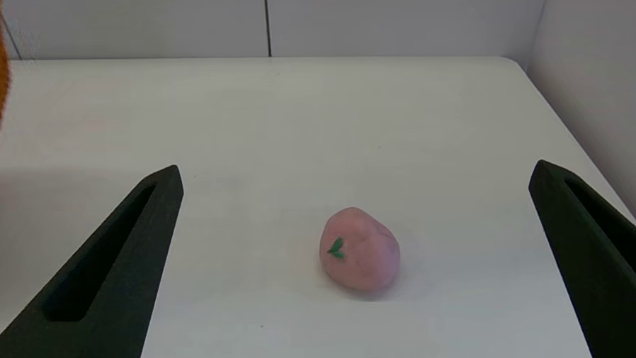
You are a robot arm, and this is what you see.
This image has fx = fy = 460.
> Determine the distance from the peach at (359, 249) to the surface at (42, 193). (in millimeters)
In the real scene, the peach at (359, 249) and the surface at (42, 193) are separated by 339 millimeters, point to point.
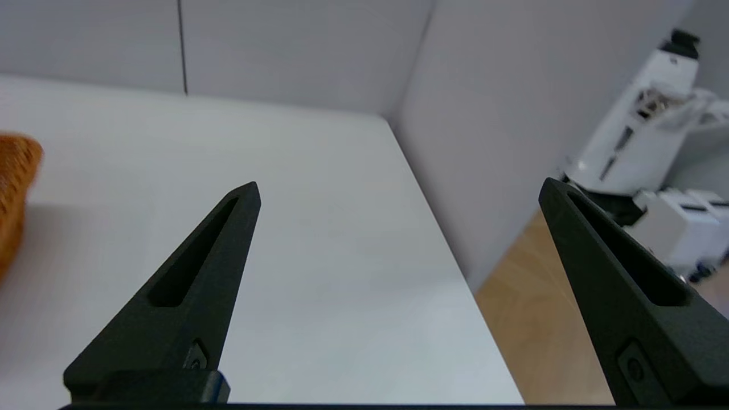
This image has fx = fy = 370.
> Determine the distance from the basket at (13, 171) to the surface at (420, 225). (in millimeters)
In the real scene, the basket at (13, 171) and the surface at (420, 225) are separated by 461 millimeters, point to point.
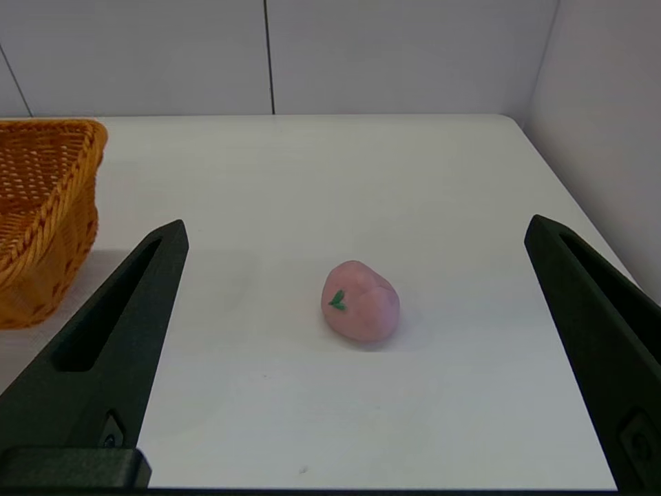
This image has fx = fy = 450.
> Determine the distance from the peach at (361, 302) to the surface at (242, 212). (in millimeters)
In the real scene, the peach at (361, 302) and the surface at (242, 212) are separated by 223 millimeters, point to point.
